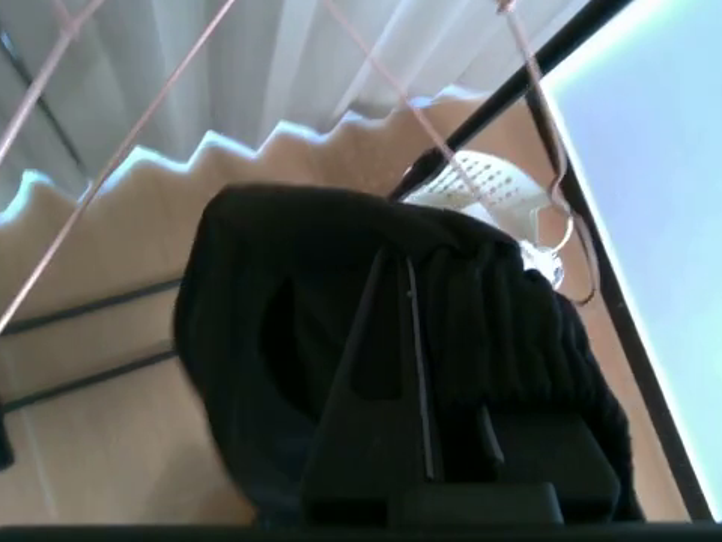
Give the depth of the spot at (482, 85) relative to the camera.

Around 154.9cm.

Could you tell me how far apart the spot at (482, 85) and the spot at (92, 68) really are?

Close to 111.8cm.

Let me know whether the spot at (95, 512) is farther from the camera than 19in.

Yes.

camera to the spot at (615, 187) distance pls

Depth: 150.0cm.

